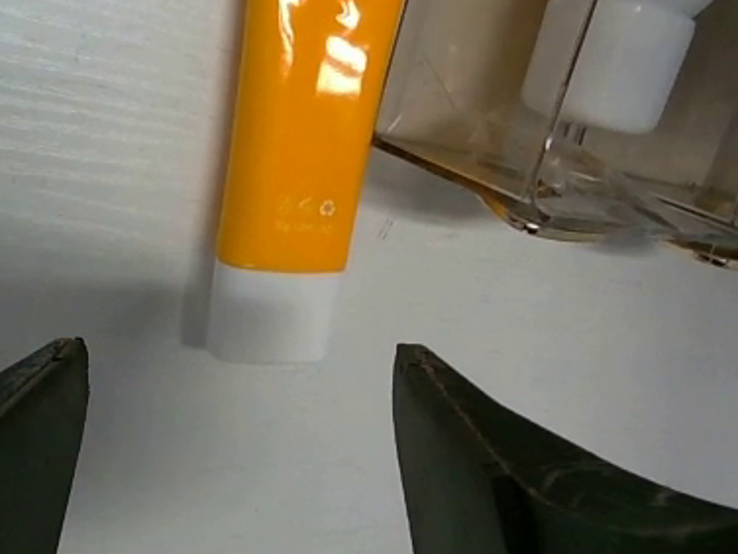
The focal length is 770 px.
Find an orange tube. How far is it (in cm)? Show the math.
Pixel: (315, 87)
Edge pixels: (232, 114), (372, 129)
Size in pixels = √((372 - 232)² + (129 - 114)²) = 141 px
Physical size ≈ 3.5 cm
Distance from the camera = focal length · physical size / size in pixels = 770 · 3.5 / 141 = 19.1 cm
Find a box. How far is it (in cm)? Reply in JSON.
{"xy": [574, 195], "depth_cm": 17.6}
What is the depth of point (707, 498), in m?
0.379
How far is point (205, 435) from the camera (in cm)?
22.5
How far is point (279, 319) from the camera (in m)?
0.198
